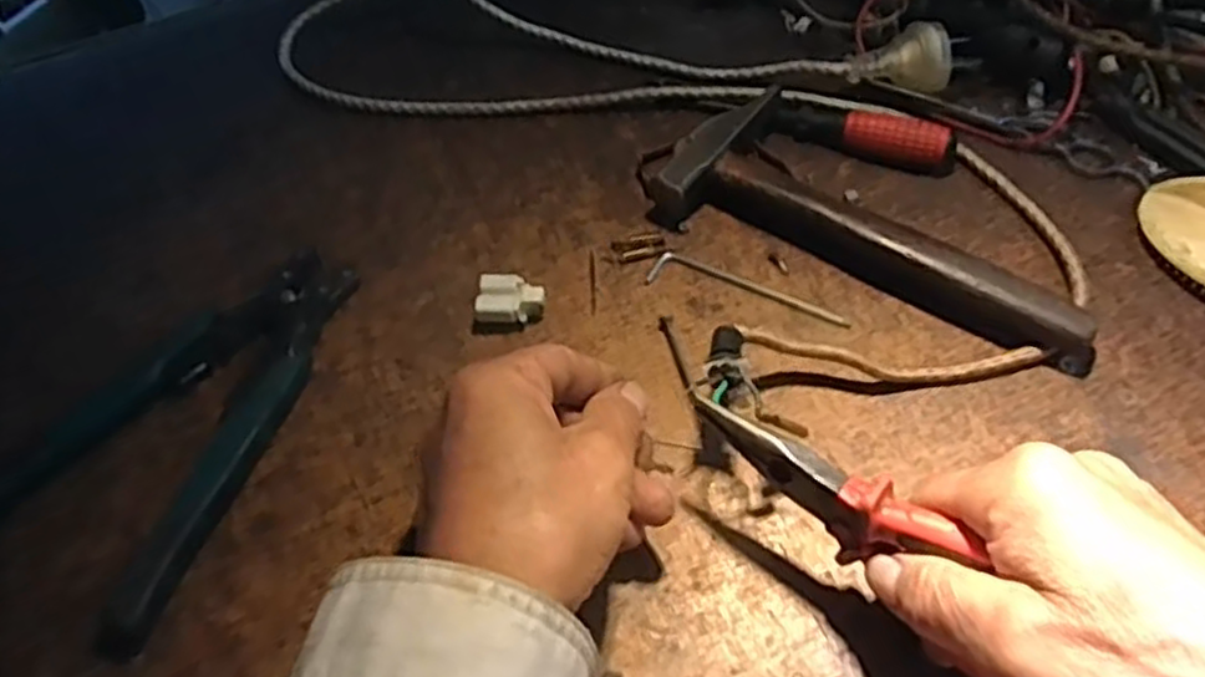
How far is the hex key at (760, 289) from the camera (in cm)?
43.3
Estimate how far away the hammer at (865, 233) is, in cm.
43.9
